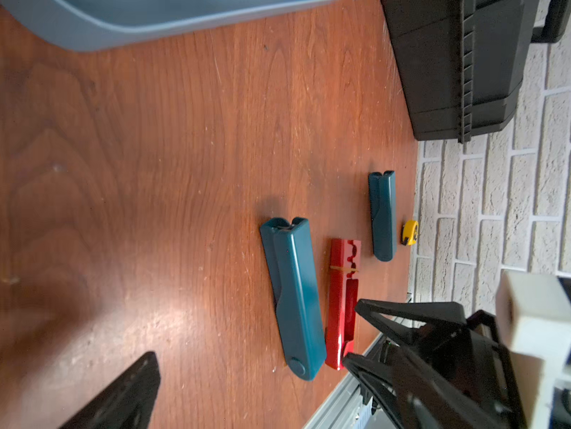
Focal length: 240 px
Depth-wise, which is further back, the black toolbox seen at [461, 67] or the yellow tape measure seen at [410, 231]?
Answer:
The yellow tape measure
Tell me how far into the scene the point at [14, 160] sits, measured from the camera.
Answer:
8.6 cm
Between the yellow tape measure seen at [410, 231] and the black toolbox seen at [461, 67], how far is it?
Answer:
31.1 cm
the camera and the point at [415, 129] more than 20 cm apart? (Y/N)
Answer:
Y
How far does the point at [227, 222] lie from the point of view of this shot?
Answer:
16.5 cm
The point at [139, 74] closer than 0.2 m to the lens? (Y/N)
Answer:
Y
